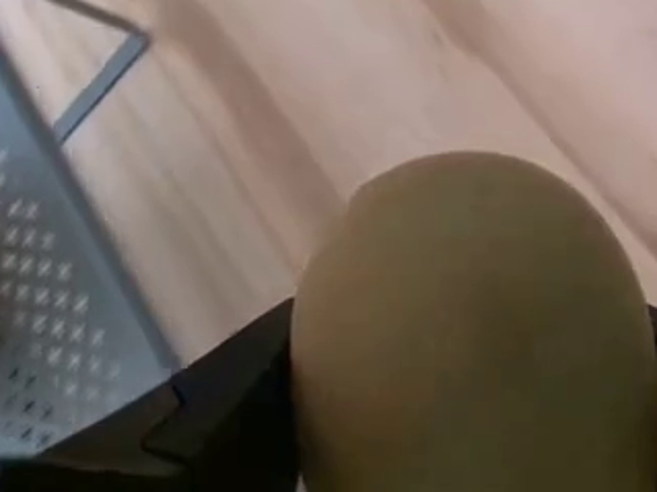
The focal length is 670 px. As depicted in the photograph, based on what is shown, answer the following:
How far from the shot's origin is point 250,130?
0.428 m

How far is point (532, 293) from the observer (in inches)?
2.86

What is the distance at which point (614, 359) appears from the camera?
7.4 cm

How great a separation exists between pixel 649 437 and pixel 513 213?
0.106 feet

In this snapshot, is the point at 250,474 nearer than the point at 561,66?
Yes

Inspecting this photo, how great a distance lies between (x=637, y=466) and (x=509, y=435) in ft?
0.058

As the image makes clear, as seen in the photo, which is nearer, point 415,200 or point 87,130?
point 415,200

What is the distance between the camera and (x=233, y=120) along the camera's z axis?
1.424 feet

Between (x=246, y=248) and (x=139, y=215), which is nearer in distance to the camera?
(x=246, y=248)

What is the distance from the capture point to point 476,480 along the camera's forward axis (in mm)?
73

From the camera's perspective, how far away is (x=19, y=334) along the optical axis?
0.291 meters

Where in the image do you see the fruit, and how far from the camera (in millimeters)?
(474, 365), 72 millimeters

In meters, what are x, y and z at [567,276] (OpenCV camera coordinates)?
(0.027, 0.004, 0.074)

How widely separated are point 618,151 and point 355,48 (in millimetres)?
165

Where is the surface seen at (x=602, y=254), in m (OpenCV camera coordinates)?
(0.033, 0.001, 0.077)

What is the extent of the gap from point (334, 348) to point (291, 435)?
0.018m

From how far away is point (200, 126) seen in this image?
0.447 meters

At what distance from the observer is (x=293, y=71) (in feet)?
1.358
